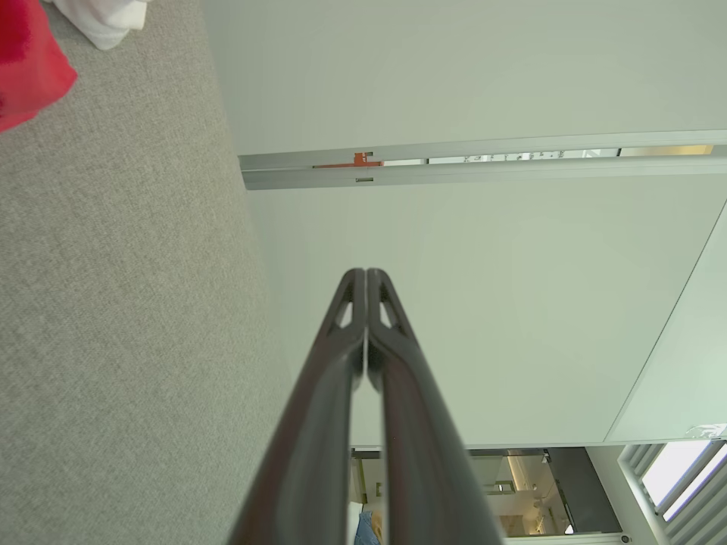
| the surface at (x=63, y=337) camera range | 165 mm |
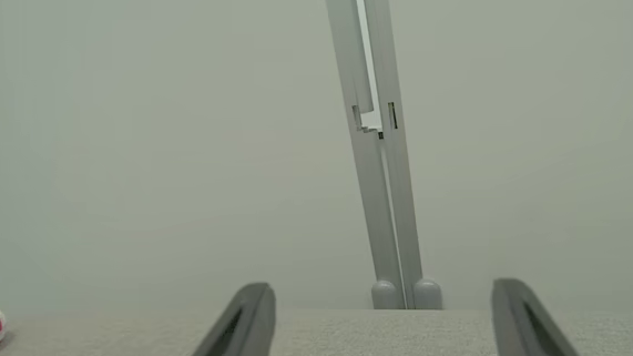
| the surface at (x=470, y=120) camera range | 711 mm |
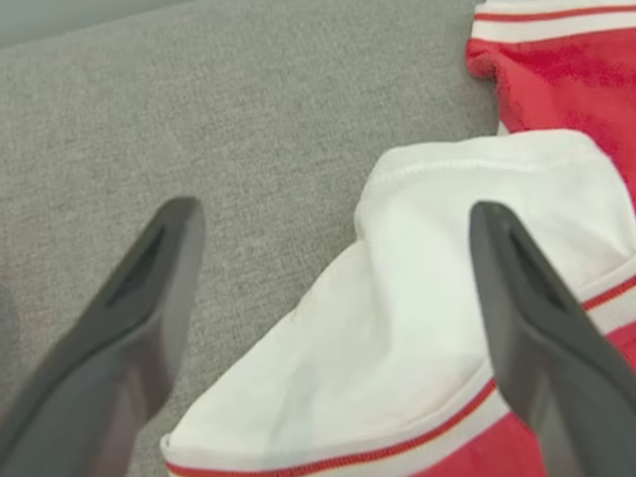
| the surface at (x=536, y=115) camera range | 247 mm |
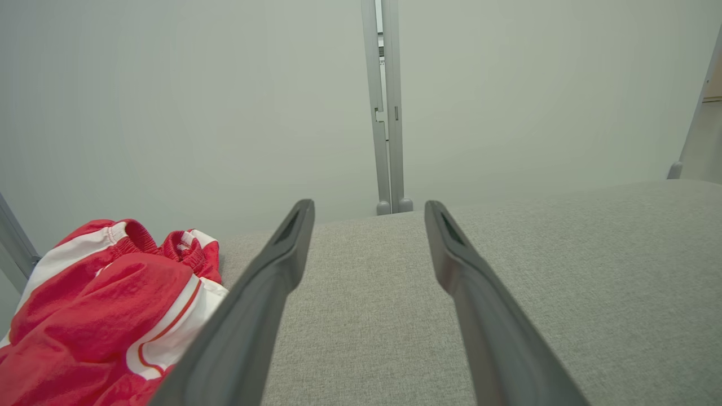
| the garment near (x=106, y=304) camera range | 202 mm |
